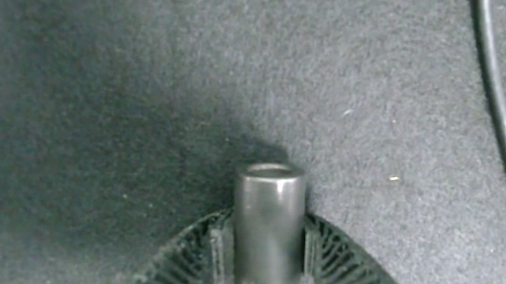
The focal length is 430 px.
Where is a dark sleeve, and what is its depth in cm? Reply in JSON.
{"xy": [270, 234], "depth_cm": 11.3}
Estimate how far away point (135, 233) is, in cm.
12.5
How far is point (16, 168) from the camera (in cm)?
12.0
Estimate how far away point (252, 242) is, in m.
0.114
